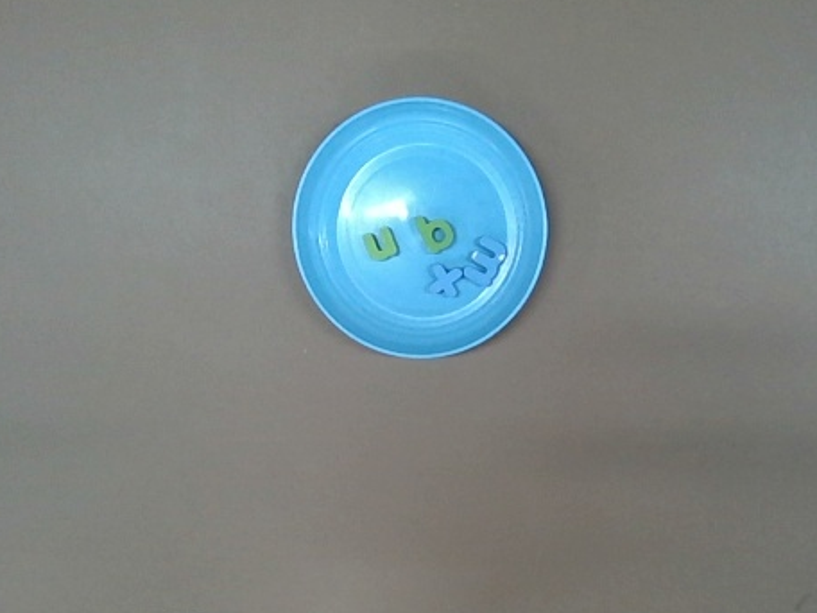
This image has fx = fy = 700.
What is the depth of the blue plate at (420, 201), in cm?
53.7
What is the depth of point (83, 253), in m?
0.576
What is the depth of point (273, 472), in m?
0.613
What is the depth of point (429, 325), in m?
0.569
